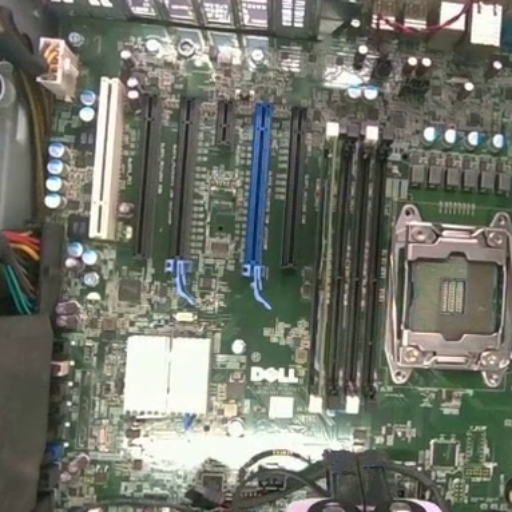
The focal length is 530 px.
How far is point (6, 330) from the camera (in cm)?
22.4
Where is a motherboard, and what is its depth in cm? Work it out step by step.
Location: (321, 249)
Edges: (315, 459), (330, 37)
Apparent size = sqrt((330 - 315)^2 + (459 - 37)^2) = 422 px
Real size: about 24.7 cm
Depth = focal length * real size / apparent size = 530 * 24.7 / 422 = 31.0 cm
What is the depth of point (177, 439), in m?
0.30
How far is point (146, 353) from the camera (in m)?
0.29
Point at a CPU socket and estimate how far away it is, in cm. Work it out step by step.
Location: (455, 318)
Edges: (452, 369), (458, 225)
Apparent size = sqrt((458 - 452)^2 + (369 - 225)^2) = 144 px
Real size: about 8.5 cm
Depth = focal length * real size / apparent size = 530 * 8.5 / 144 = 31.3 cm
